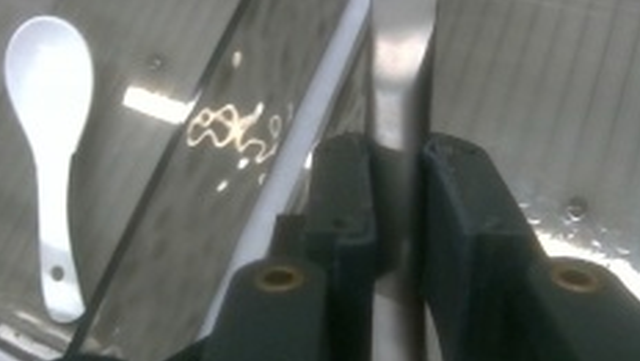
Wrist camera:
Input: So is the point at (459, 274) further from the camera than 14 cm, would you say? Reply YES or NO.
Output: NO
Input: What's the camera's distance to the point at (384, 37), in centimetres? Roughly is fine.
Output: 8 cm
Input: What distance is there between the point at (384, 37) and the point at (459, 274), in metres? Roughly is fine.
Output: 0.03 m
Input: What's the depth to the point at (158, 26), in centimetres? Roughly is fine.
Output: 29 cm
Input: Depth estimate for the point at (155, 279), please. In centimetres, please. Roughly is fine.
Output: 20 cm
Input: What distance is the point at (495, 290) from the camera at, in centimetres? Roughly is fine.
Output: 7 cm
